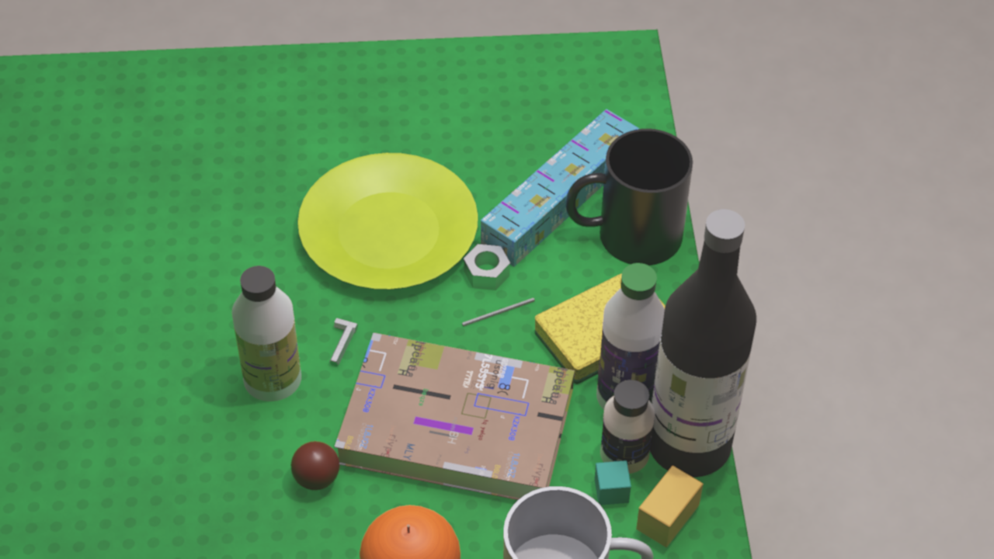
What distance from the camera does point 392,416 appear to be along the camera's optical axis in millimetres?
1601

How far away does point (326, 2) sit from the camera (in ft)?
10.12

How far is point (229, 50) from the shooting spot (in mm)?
1933

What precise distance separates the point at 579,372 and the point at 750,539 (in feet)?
2.84

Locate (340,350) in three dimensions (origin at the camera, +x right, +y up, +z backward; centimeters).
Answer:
(-14.5, -6.6, -167.1)

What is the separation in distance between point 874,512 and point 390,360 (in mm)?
1047

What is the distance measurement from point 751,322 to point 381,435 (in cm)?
34.9

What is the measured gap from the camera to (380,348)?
1.65m

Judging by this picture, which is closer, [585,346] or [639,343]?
[639,343]

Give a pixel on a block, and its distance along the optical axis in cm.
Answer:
(669,506), 153.5 cm

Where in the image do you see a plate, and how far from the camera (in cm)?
(387, 220), 177.7 cm

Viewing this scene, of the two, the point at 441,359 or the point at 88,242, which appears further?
the point at 88,242

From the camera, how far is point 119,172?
5.971 ft

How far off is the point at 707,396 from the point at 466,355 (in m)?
0.25

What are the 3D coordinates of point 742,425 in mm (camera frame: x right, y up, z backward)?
(347, -206, -2542)

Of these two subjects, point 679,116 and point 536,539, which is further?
point 679,116

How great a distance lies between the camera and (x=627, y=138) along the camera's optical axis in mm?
1716

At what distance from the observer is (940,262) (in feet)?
8.97

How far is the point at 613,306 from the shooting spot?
1543mm
